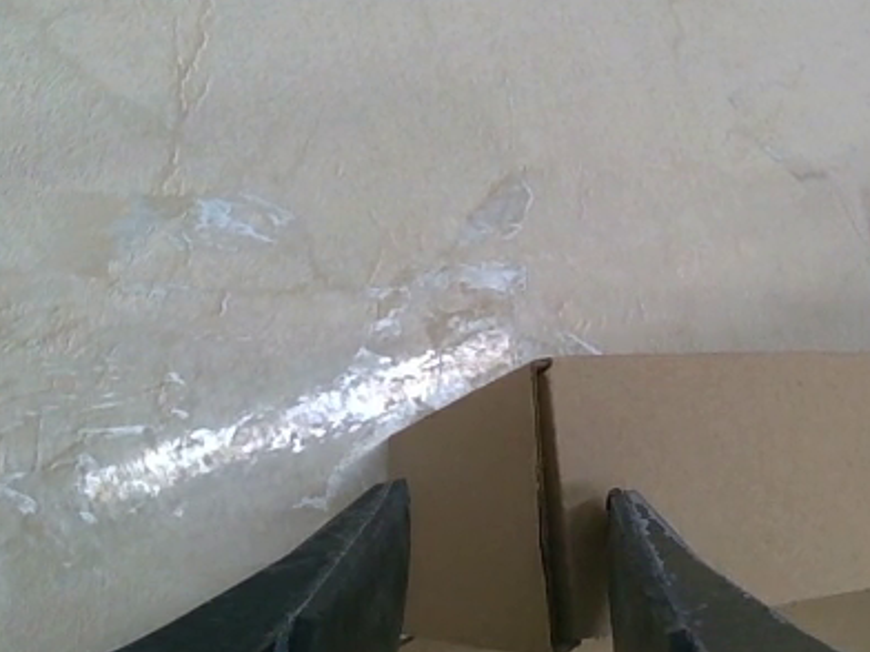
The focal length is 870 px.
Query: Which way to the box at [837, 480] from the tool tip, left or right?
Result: The answer is right.
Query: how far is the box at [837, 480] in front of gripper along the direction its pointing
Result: 1.8 centimetres from the fingertips.
